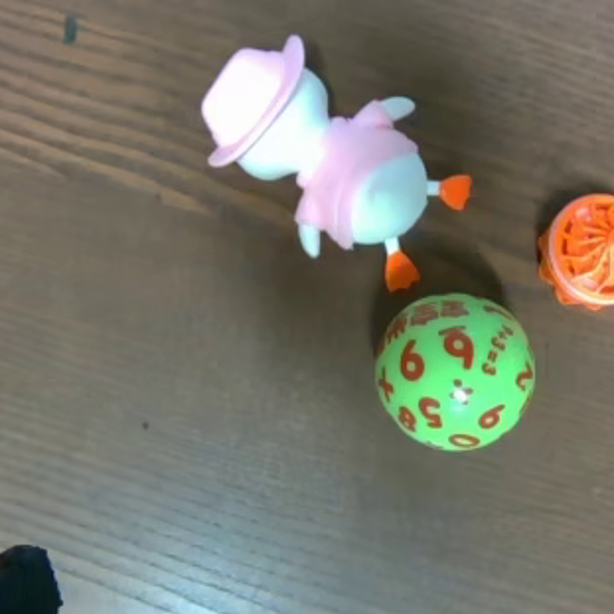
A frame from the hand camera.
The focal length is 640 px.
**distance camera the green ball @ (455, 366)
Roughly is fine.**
I'd estimate 24 cm.

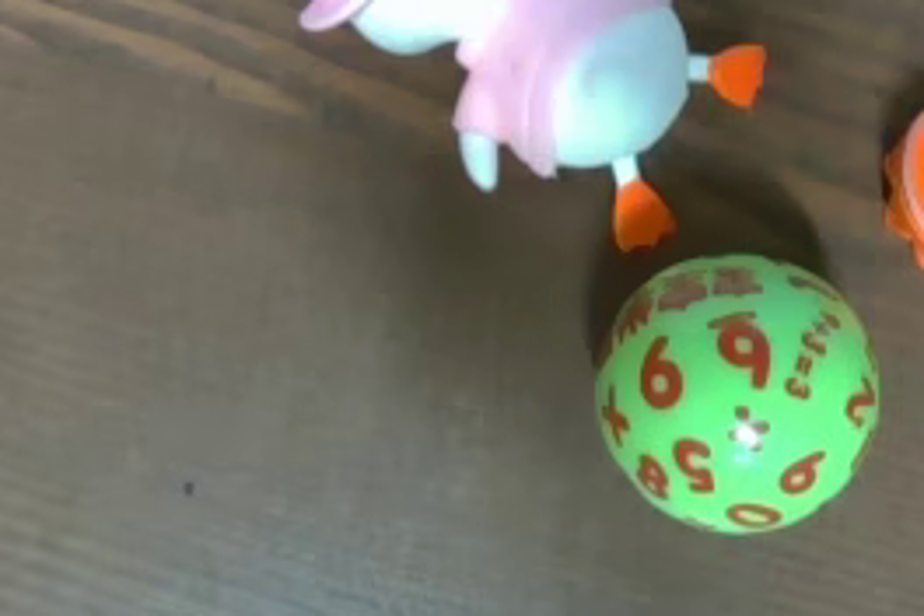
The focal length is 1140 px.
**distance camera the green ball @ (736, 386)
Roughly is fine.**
I'd estimate 24 cm.

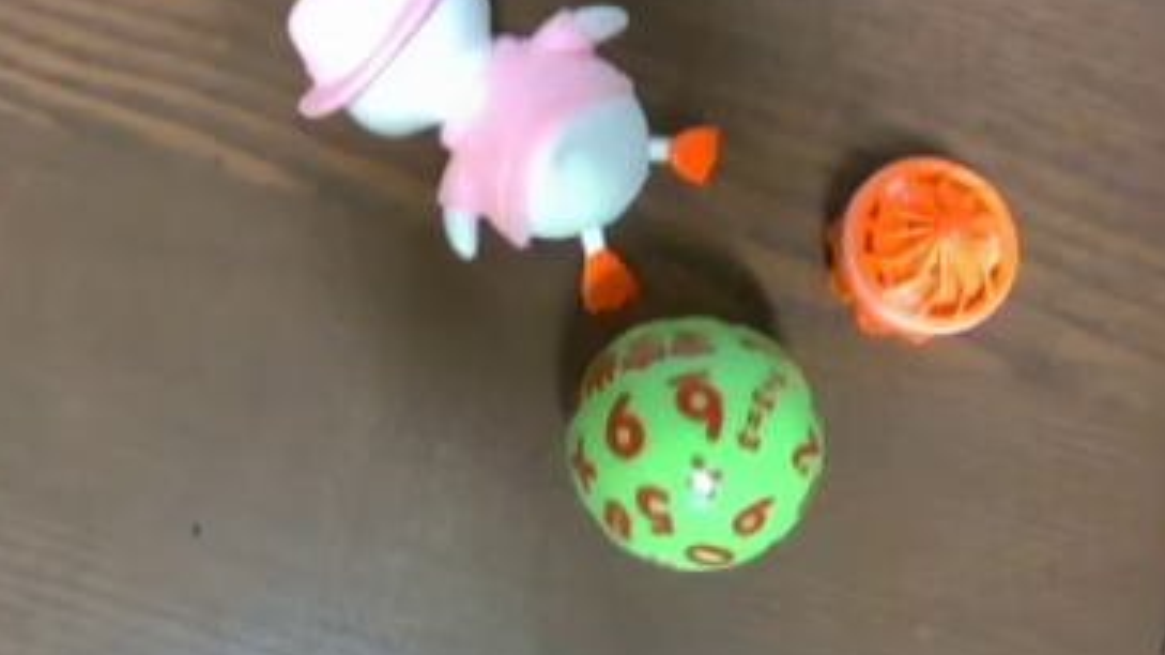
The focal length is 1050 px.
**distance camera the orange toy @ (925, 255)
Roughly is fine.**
I'd estimate 30 cm.

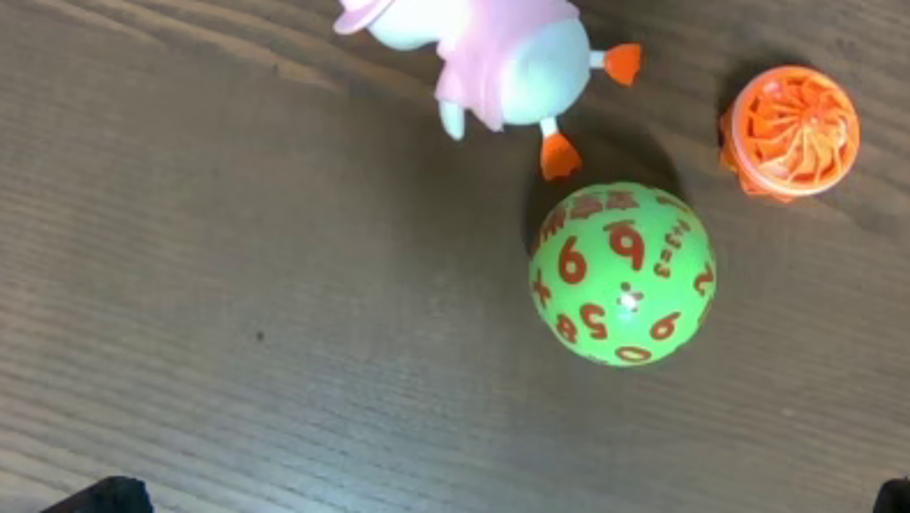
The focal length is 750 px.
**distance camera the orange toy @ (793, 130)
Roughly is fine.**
I'd estimate 29 cm.

